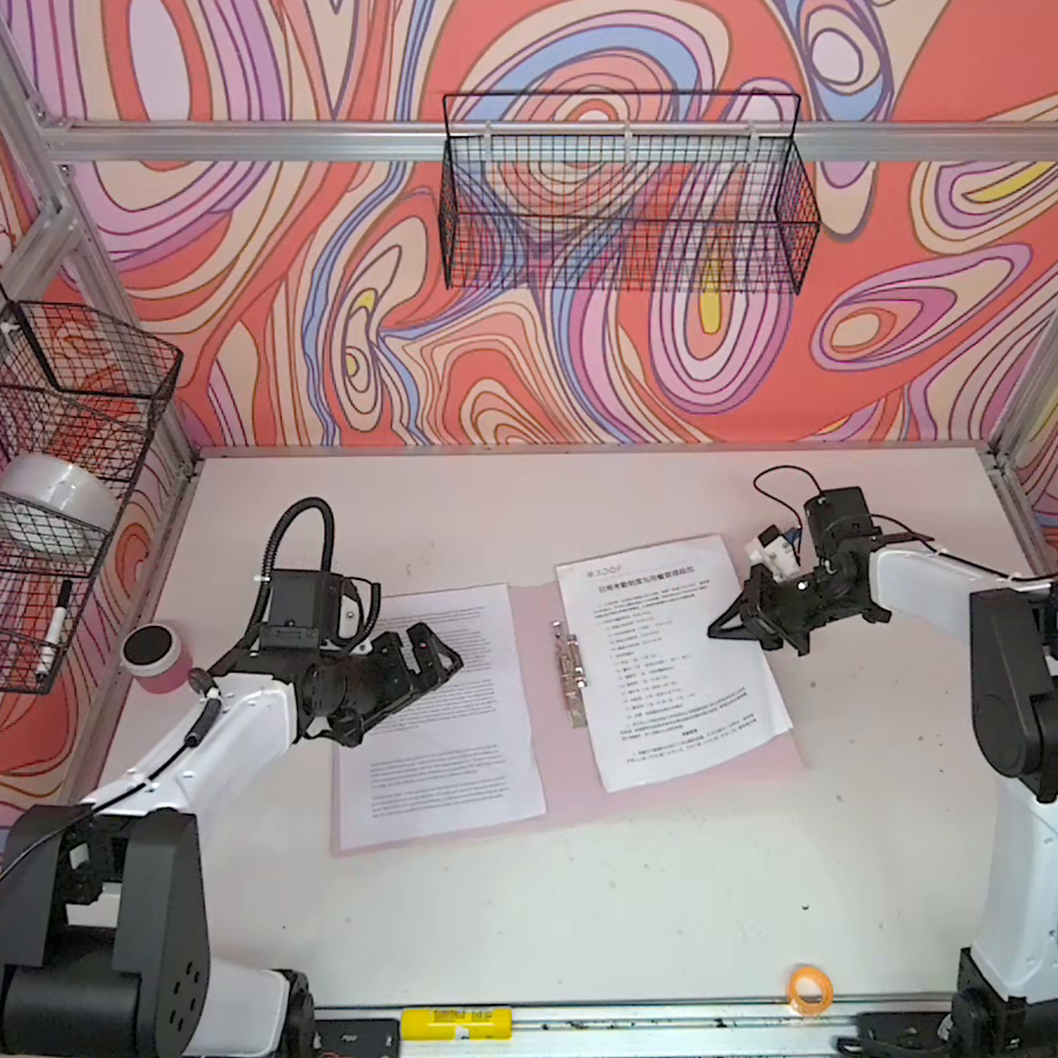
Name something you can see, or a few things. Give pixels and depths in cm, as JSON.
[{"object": "white tape roll in basket", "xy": [59, 505], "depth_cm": 73.7}, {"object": "orange tape ring", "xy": [803, 975], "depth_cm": 79.1}]
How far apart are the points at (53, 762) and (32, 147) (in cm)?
66.2
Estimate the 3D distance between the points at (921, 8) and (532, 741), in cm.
84.7
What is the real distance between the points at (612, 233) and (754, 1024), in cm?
85.8
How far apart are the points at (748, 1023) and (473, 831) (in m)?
0.31
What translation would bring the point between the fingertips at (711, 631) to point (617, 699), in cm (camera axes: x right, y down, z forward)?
-11.1, 7.4, -2.8
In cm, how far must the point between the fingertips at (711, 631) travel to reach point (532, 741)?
24.4
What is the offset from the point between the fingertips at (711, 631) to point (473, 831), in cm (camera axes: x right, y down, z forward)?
-26.5, 19.4, -11.6
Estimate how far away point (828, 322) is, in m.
1.14
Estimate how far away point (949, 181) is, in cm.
99.6
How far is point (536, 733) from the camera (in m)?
0.94
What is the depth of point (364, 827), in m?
0.89
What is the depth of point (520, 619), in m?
1.04
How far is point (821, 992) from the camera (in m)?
0.78
